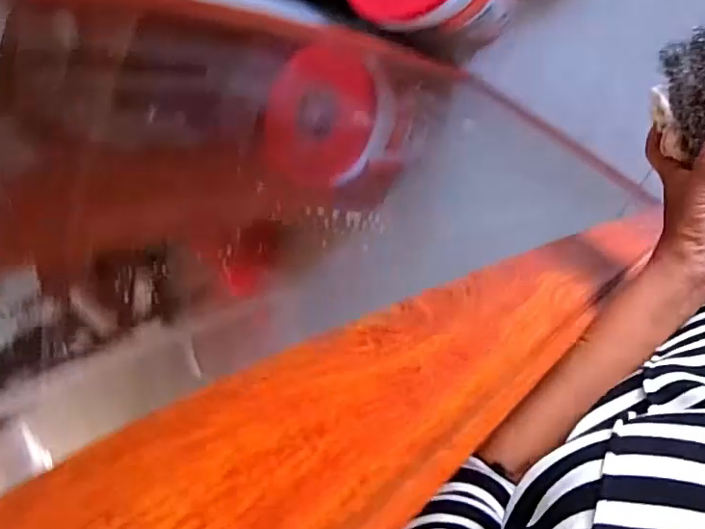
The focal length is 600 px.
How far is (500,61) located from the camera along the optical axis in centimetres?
154.9

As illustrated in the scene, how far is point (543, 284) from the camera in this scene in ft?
1.269

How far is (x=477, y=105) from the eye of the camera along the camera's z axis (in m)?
1.394

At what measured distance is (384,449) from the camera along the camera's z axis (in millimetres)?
190

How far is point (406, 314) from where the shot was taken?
27.2cm

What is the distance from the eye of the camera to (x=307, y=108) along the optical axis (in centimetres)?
134.7
